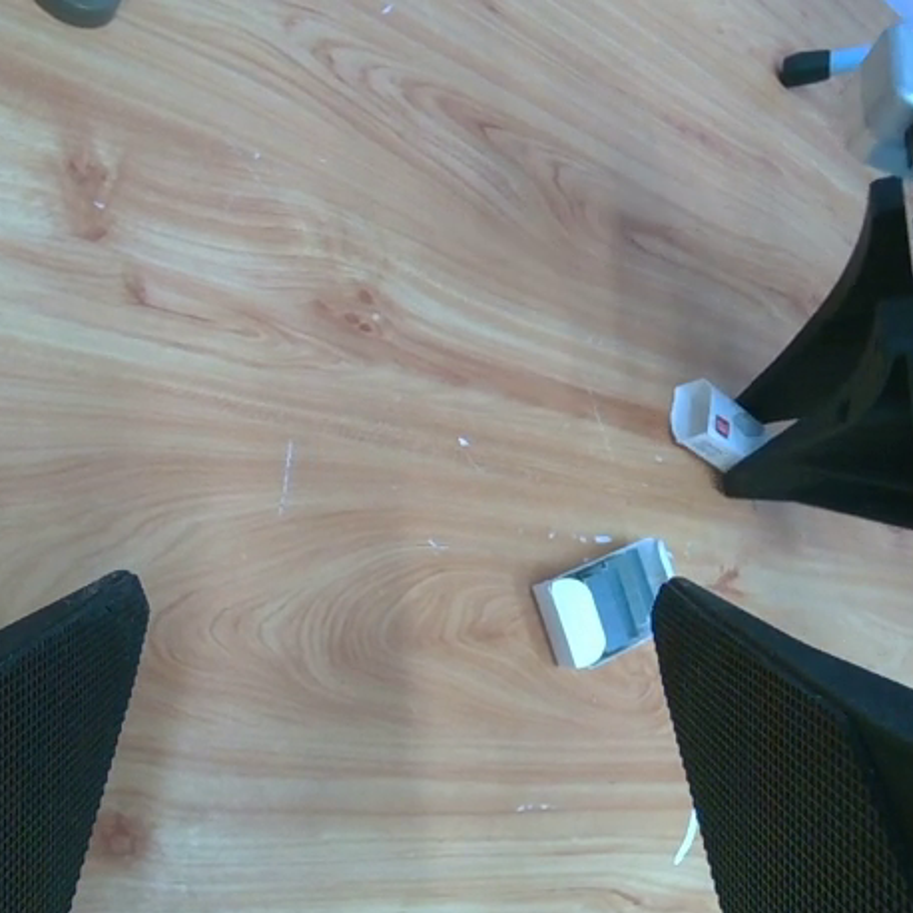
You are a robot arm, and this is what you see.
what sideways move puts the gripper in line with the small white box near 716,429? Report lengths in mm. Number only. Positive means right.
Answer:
129
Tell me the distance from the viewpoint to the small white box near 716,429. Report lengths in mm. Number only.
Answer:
357
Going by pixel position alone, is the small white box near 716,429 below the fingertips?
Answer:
no
